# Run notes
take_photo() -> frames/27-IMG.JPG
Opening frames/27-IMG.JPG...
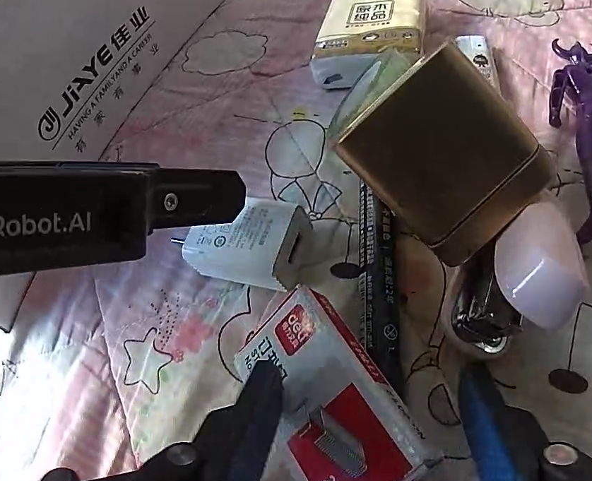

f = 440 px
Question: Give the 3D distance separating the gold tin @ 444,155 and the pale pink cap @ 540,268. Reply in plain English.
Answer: It comes to 40mm.

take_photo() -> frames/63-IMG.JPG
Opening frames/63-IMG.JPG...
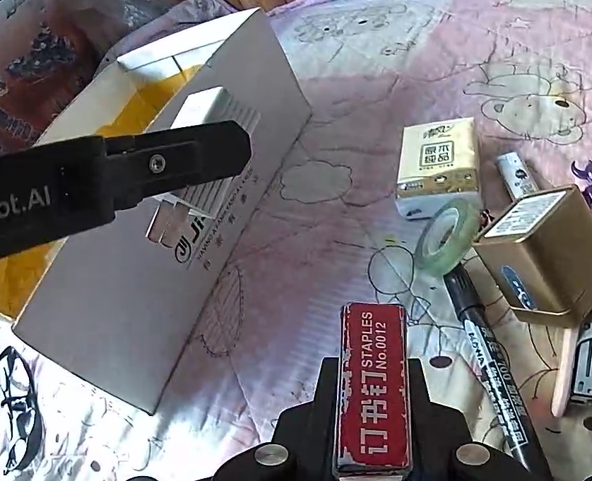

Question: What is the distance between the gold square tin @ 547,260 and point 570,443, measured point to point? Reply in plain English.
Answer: approx 88mm

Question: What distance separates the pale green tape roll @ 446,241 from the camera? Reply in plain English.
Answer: I'd say 228mm.

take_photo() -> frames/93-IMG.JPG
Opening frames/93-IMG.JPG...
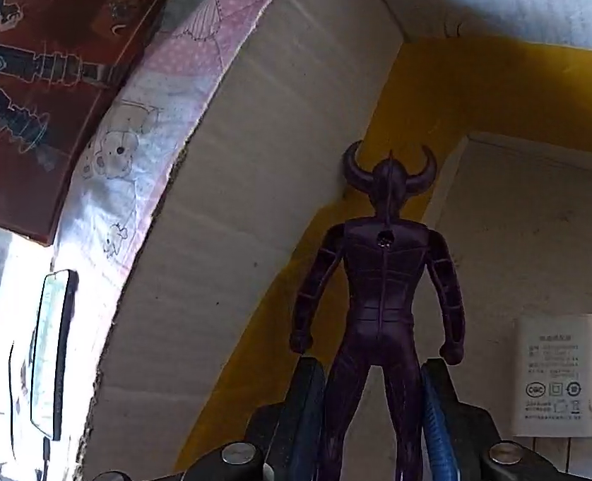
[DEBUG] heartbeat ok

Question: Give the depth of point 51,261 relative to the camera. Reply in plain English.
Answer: About 459mm from the camera.

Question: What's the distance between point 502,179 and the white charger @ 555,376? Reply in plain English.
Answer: The distance is about 86mm.

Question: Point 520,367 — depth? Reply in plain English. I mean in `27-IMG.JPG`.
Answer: 123mm, roughly.

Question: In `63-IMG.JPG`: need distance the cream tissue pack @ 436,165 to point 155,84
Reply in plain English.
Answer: Straight line: 346mm.

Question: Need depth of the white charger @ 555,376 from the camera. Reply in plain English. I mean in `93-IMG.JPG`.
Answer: It's roughly 117mm from the lens.

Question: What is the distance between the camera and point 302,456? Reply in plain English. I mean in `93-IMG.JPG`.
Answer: Maybe 83mm.

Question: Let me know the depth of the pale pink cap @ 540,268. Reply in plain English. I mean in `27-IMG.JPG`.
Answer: Roughly 97mm from the viewpoint.

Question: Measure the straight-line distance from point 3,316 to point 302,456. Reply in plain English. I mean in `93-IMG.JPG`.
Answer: Just about 695mm.

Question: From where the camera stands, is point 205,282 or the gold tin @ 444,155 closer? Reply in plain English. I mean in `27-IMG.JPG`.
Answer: Closer: the gold tin @ 444,155

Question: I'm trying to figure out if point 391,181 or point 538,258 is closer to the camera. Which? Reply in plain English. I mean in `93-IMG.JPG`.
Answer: The nearer one is point 391,181.

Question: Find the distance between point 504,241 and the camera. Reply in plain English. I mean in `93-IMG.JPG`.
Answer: Maybe 160mm.

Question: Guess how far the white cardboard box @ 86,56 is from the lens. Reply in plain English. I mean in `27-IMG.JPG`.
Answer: It's about 213mm away.

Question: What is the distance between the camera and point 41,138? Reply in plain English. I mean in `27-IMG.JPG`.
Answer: About 203mm.

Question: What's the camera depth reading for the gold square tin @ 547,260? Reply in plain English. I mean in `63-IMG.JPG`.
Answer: About 161mm from the camera.

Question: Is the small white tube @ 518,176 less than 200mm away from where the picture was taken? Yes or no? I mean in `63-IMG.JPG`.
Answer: no

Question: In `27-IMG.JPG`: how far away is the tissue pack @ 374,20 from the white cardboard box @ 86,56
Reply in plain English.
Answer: About 160mm apart.

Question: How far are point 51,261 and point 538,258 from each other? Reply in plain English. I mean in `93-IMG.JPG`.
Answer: Roughly 496mm in a straight line.

